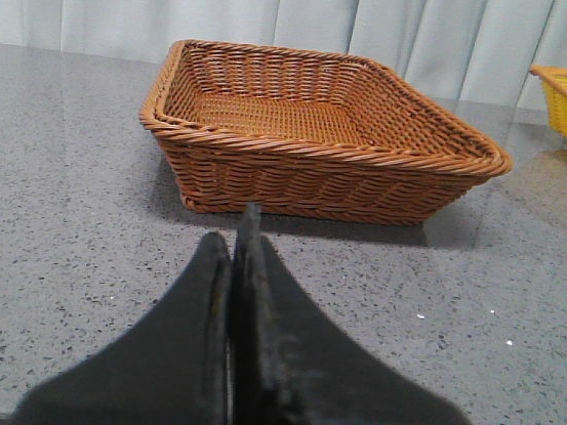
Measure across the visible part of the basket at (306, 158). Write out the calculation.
True size ~ 23.6 cm
Edge pixels: (141, 121), (505, 152)
Size in the image = sqrt((505 - 141)**2 + (152 - 121)**2) = 365 px
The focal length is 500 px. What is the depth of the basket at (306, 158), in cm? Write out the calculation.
Distance from the camera = focal length * true size / size in the image = 500 * 23.6 / 365 = 32.3 cm
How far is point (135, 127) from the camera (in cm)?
48.5
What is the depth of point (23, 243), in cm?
28.5
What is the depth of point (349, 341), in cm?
7.5
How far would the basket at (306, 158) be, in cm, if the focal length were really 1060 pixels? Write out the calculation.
Distance from the camera = focal length * true size / size in the image = 1060 * 23.6 / 365 = 68.5 cm
